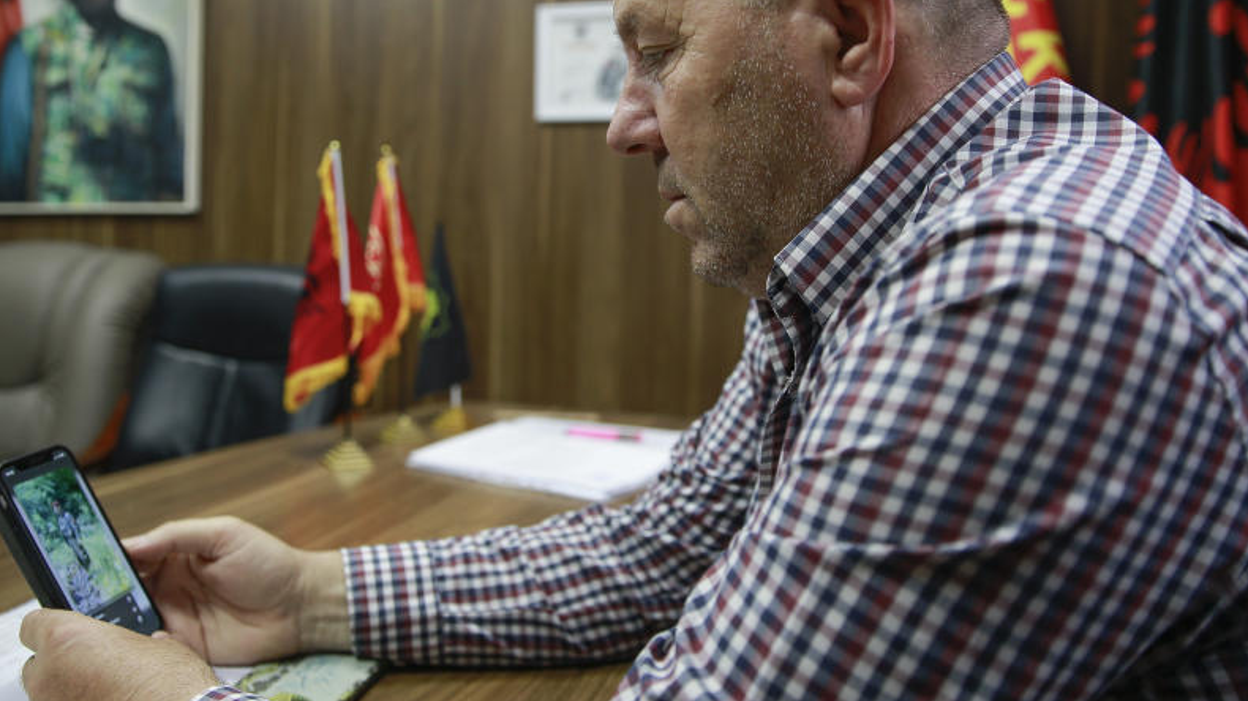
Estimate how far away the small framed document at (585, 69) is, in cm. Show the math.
Edge pixels: (579, 1), (579, 123)
Real size across the view ≈ 30.3 cm
Size in the image = 123 - 1 = 122 px
Focal length ≈ 970 px
Depth = focal length · real size / size in the image = 970 · 30.3 / 122 = 240.9 cm
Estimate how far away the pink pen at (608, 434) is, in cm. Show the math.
Edge pixels: (566, 430), (642, 436)
Real size across the view ≈ 13.2 cm
Size in the image = √((642 - 566)² + (436 - 430)²) = 76 px
Depth = focal length · real size / size in the image = 970 · 13.2 / 76 = 168.5 cm
